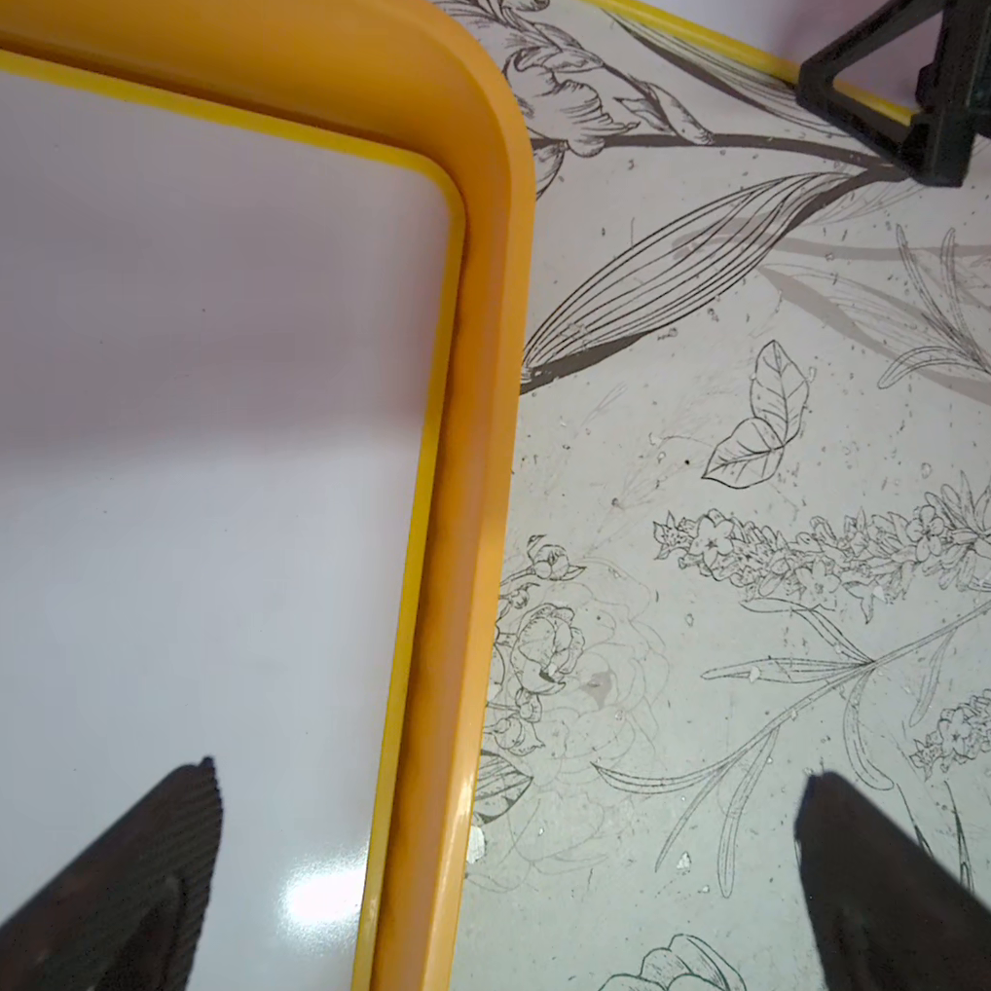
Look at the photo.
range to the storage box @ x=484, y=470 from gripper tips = 10.1 centimeters
